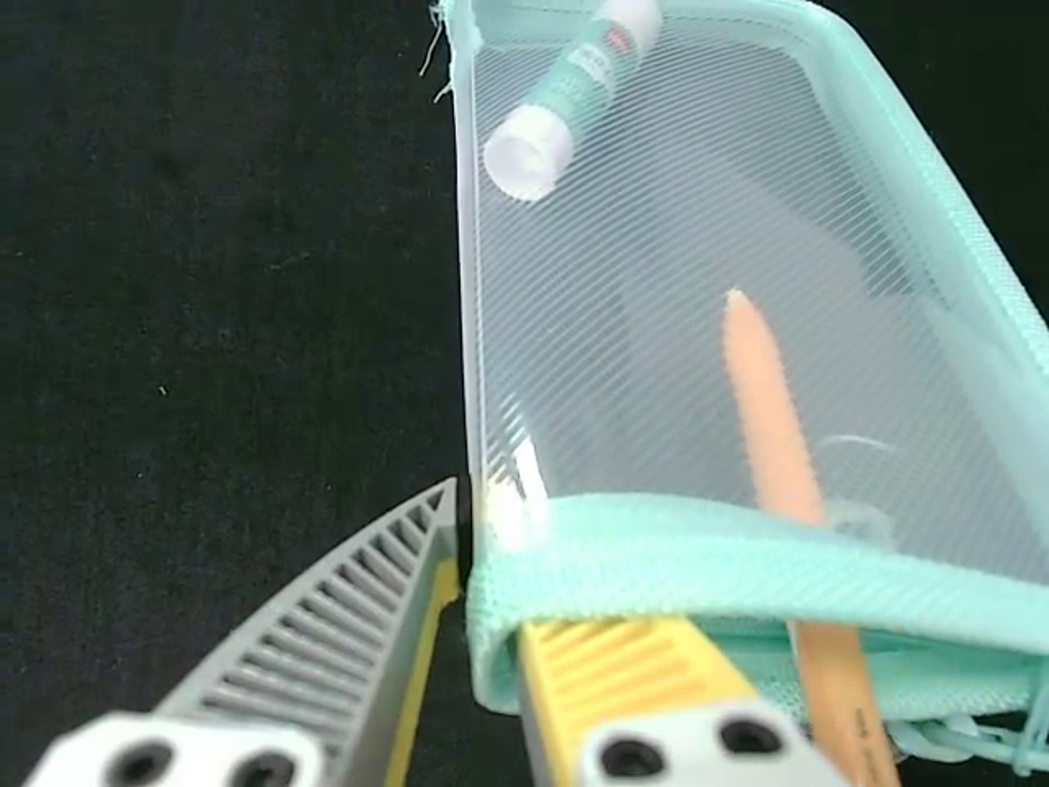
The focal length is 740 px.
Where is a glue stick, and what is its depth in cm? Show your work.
Position in the image: (566, 90)
Edges: (546, 72), (603, 113)
Apparent span = √((603 - 546)² + (113 - 72)²) = 70 px
Physical span ≈ 2.0 cm
Distance = focal length × physical span / apparent span = 740 × 2.0 / 70 = 21.1 cm
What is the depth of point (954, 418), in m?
0.172
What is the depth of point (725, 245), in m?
0.196
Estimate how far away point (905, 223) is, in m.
0.198
